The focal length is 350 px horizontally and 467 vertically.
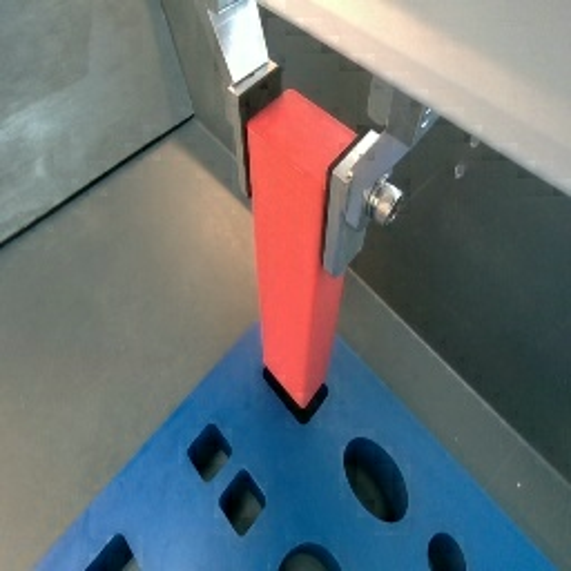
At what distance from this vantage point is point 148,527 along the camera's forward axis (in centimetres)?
21.3

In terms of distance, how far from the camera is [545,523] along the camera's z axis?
26.3 centimetres

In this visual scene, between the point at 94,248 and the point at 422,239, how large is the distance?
33.1 centimetres

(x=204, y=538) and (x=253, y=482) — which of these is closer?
(x=204, y=538)

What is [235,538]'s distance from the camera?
21.1 centimetres

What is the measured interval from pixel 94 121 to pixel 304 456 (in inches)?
14.92

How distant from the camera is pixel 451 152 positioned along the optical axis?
265 mm

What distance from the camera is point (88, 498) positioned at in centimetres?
26.4

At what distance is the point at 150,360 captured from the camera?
1.037 feet

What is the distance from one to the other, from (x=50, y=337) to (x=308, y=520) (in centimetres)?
26.7

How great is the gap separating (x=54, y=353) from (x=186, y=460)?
17.3cm

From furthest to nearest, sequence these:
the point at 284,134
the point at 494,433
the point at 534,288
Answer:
the point at 494,433, the point at 534,288, the point at 284,134

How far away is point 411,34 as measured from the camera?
72 mm

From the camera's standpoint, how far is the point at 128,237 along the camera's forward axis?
379mm

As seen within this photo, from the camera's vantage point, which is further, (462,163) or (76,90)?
(76,90)

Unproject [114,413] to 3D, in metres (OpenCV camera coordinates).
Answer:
(-0.139, 0.082, 0.294)

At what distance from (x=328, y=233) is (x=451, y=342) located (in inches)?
9.32

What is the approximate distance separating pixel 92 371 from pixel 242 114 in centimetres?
26.0

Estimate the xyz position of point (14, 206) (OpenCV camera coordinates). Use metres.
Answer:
(-0.288, -0.065, 0.376)

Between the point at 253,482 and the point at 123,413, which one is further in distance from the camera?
the point at 123,413

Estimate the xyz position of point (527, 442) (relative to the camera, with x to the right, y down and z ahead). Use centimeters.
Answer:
(20.8, 9.9, 28.8)

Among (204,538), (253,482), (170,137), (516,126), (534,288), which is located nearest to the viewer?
(516,126)

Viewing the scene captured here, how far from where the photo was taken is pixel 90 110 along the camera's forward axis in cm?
41.1
